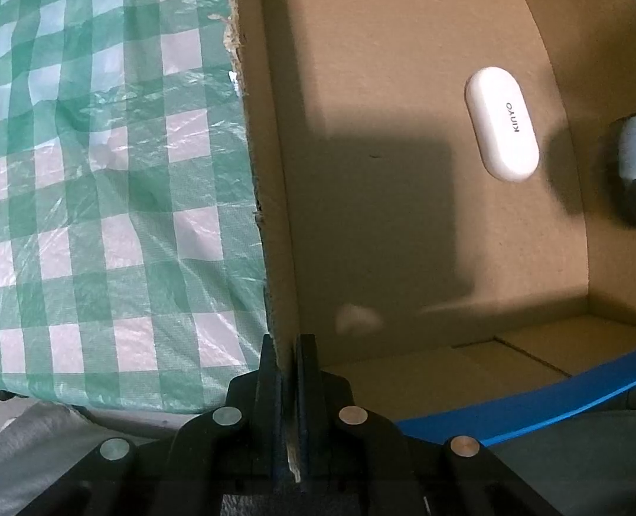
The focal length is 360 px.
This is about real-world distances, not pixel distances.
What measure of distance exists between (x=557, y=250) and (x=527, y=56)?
148mm

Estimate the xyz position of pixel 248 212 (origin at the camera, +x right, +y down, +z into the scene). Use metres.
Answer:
(-0.042, -0.028, 0.217)

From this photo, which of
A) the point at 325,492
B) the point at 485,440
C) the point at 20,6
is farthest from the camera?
the point at 20,6

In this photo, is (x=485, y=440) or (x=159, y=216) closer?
(x=485, y=440)

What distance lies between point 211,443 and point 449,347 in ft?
0.604

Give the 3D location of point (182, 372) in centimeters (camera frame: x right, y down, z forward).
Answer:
(-8.5, 7.4, 21.2)

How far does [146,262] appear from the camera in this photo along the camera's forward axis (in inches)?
8.37

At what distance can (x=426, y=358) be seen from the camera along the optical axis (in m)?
0.205

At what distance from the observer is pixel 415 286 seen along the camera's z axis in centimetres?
21.8

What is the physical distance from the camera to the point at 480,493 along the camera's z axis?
0.055 meters

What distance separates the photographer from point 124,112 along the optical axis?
0.209m

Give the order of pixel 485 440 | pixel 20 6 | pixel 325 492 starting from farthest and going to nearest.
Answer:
1. pixel 20 6
2. pixel 485 440
3. pixel 325 492

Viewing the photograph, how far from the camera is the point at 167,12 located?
0.670 ft

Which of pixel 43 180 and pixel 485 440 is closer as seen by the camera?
pixel 485 440

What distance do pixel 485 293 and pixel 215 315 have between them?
173 mm

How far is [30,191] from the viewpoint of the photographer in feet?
0.675

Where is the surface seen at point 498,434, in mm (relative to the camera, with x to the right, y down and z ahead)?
(66, 63, 107)

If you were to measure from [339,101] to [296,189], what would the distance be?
0.206 ft

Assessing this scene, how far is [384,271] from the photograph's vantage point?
0.710 feet

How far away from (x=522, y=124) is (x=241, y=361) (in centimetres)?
23.2

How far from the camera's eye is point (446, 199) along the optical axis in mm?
216

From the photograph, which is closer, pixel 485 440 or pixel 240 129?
pixel 485 440

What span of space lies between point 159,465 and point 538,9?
0.356 m
